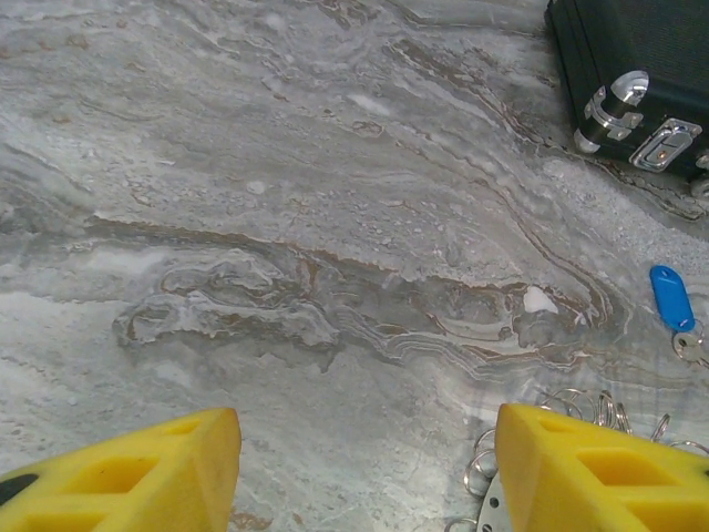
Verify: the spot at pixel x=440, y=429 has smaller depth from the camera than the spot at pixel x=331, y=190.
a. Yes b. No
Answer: a. Yes
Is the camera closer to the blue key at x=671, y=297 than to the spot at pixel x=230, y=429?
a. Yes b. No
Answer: b. No
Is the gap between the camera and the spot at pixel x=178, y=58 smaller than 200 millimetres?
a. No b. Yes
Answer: a. No
